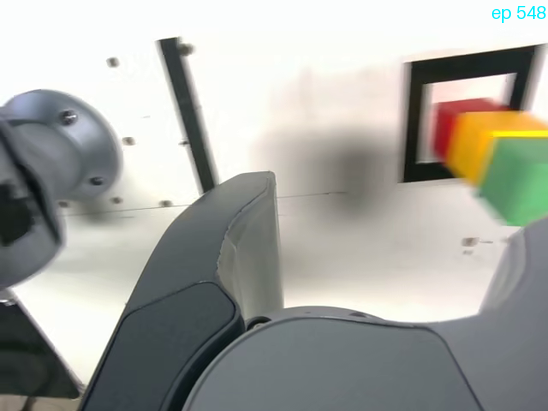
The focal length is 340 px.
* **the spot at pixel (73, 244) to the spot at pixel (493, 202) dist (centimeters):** 40.1
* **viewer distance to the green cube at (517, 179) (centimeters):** 18.1
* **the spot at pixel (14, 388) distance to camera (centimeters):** 112.7
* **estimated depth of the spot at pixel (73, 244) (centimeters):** 37.5
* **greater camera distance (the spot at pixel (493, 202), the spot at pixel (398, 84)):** spot at pixel (398, 84)
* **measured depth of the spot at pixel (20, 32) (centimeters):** 26.1
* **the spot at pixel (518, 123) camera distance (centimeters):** 21.1
